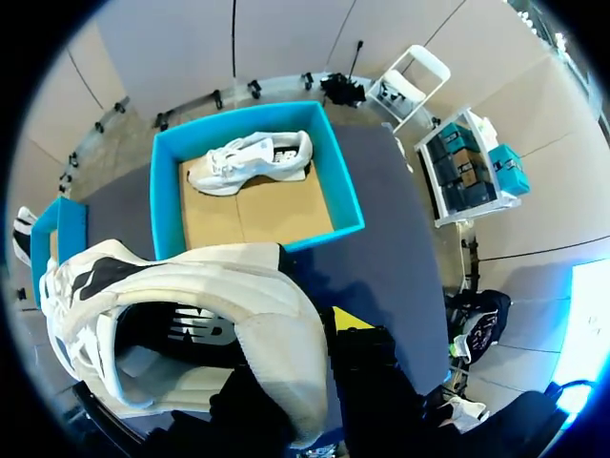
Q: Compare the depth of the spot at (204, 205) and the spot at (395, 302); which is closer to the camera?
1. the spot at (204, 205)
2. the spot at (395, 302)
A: 1
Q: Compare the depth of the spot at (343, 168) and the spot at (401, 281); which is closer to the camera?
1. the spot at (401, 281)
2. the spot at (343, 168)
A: 2
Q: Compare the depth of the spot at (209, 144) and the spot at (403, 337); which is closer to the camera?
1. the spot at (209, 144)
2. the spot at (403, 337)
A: 1
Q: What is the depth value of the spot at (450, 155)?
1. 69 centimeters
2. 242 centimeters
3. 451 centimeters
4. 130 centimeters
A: 4
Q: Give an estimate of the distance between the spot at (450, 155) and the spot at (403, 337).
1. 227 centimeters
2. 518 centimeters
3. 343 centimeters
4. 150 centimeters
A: 4
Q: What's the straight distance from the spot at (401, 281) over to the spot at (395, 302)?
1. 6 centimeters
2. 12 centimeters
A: 1
